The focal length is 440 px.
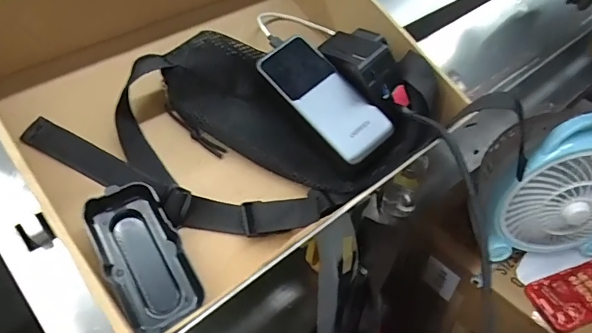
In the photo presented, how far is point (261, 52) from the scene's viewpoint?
1.449ft

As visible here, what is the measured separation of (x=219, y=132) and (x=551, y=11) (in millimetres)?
529

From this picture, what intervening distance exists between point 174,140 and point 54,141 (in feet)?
0.305

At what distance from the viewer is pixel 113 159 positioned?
1.199 feet

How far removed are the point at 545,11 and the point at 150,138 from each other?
0.585m

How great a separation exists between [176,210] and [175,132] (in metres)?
0.081

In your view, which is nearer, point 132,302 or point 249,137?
point 132,302

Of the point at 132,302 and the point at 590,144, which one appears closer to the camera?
the point at 132,302

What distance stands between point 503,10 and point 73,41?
1.858 feet

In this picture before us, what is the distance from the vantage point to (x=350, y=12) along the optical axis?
439 mm

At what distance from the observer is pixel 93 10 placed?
0.431 meters

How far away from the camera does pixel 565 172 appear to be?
1.866 feet

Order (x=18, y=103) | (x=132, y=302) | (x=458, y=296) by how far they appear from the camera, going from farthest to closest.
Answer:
(x=458, y=296)
(x=18, y=103)
(x=132, y=302)

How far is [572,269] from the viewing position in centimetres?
66.9

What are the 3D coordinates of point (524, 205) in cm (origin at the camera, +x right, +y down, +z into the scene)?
(31.9, 5.4, 60.5)

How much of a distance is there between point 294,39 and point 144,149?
0.164m

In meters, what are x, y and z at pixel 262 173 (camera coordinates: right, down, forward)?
(-0.029, 0.006, 0.393)

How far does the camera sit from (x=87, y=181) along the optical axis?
0.357 meters

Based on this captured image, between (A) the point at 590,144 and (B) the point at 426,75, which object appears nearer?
(B) the point at 426,75

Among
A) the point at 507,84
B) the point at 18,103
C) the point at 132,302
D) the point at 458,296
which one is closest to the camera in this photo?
the point at 132,302

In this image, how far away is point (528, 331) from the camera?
2.178 feet

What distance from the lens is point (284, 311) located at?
0.774 meters

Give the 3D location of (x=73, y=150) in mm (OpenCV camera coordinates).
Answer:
(-180, -13, 363)
